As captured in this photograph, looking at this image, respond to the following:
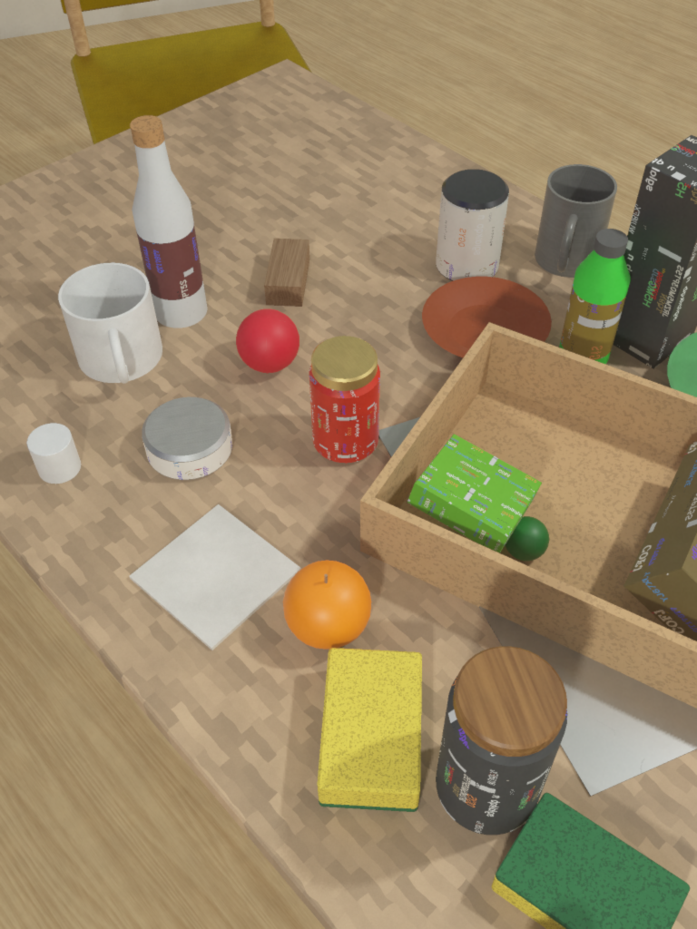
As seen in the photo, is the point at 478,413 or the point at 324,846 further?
the point at 478,413

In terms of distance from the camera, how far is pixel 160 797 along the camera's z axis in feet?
4.561

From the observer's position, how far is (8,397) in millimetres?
993

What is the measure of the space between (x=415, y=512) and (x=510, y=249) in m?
0.419

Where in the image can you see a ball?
[268, 340]

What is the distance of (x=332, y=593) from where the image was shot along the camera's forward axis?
758 millimetres

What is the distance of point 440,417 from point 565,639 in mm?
236

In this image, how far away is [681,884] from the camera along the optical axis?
0.646 m

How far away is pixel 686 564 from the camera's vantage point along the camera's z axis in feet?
2.378

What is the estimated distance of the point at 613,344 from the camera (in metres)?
1.035

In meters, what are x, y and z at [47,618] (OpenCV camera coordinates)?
(-0.502, 0.257, 1.587)

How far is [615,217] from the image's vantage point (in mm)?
2291

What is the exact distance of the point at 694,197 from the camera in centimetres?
86.0

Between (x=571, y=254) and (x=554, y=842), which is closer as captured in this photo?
(x=554, y=842)

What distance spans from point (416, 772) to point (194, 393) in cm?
47.5

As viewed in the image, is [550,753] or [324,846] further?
[324,846]

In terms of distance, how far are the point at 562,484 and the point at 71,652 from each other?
0.957 metres

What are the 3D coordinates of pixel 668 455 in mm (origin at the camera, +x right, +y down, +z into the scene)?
(313, -8, 931)
